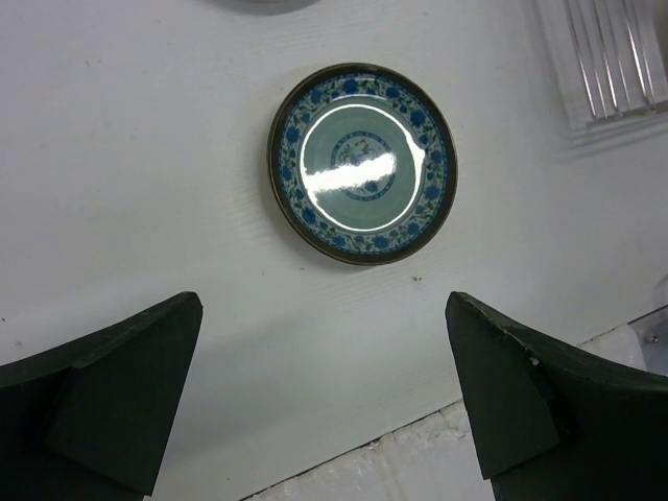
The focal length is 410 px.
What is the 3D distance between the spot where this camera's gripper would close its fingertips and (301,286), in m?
0.169

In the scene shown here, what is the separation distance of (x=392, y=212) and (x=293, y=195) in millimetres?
79

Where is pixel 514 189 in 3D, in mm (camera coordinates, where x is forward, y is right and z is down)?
(362, 158, -60)

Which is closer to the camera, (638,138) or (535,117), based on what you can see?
(535,117)

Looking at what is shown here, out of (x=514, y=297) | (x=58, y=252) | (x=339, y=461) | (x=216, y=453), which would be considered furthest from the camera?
(x=514, y=297)

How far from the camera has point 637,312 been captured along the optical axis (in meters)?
0.396

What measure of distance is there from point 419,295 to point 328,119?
15.9 centimetres

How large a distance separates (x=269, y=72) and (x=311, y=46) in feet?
0.132

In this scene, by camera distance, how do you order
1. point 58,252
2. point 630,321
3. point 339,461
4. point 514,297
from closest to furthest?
point 58,252 → point 339,461 → point 514,297 → point 630,321

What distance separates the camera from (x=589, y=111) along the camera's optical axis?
1.250ft

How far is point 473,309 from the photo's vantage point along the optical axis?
122 millimetres

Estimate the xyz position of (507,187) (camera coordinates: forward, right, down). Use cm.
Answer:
(36.0, 15.2, -6.1)

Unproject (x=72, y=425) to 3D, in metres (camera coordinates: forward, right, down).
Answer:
(0.078, -0.051, 0.033)

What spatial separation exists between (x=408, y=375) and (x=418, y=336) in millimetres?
33

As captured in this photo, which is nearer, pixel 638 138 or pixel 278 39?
pixel 278 39

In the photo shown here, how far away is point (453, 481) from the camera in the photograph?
0.349m

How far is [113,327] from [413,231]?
242 mm

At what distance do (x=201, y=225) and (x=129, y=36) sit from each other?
0.143 metres

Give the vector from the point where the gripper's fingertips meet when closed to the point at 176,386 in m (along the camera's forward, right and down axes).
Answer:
(-0.022, -0.044, 0.025)

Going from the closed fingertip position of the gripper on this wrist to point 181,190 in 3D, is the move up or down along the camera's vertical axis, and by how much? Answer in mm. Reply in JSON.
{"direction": "up", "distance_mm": 64}

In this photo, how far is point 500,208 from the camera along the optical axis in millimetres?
359

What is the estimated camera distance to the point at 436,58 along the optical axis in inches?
13.49

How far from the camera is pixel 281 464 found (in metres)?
0.315

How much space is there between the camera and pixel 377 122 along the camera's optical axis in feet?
1.015

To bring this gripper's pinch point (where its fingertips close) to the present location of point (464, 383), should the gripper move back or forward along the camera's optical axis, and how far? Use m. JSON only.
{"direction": "back", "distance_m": 0.020}

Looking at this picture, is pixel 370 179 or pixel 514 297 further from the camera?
pixel 514 297

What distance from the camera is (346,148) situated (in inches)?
11.92
